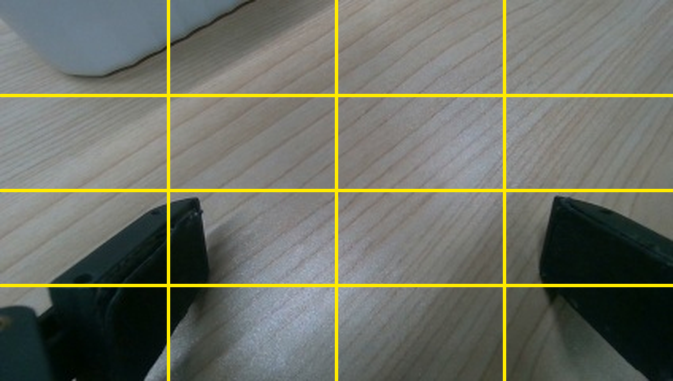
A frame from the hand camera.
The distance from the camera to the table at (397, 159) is 11cm.
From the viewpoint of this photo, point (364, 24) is 14cm away.
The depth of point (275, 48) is 14cm.
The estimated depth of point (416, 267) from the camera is 10cm.
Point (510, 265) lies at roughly 10cm from the camera.
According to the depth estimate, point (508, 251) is 10cm from the camera.
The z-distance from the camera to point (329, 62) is 13cm.
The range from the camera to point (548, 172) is 11cm.
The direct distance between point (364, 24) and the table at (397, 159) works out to 7cm.
